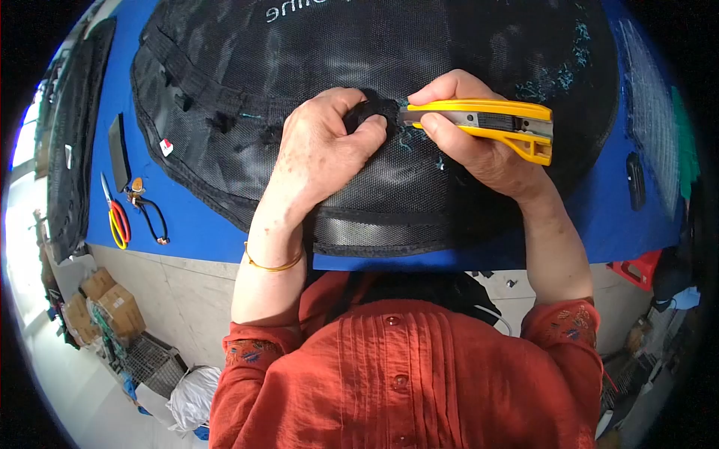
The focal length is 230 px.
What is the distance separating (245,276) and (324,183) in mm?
148

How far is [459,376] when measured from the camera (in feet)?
0.50

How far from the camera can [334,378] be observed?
0.528 ft

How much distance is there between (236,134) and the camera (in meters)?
0.21

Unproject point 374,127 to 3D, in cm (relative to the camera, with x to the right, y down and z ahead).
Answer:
(1.5, -9.0, 17.7)

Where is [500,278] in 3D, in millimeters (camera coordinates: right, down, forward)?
(757, 233, 1017)

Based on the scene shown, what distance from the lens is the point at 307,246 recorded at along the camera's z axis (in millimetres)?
273

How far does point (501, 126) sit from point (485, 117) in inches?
0.51

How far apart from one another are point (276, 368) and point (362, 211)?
0.602 feet

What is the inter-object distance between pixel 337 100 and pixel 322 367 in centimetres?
22.0

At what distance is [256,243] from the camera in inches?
8.06

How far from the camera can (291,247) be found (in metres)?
0.23

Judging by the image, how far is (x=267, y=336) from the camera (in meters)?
0.24

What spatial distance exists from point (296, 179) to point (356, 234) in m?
0.11

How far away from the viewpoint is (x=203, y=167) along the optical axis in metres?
0.22

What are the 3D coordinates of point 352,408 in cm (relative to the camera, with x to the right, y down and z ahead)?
(-0.4, 14.2, 14.7)

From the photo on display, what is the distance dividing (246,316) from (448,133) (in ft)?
0.97

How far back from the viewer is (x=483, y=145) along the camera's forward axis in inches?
5.83
